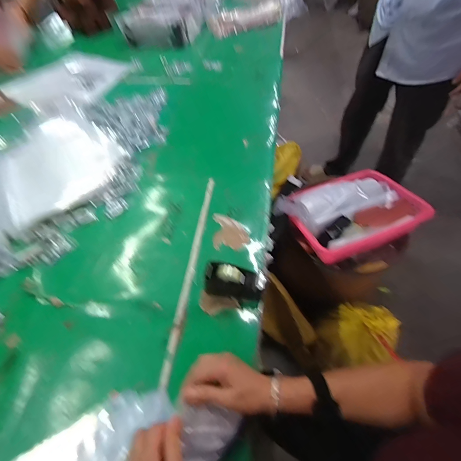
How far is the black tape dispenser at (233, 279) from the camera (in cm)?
51.6
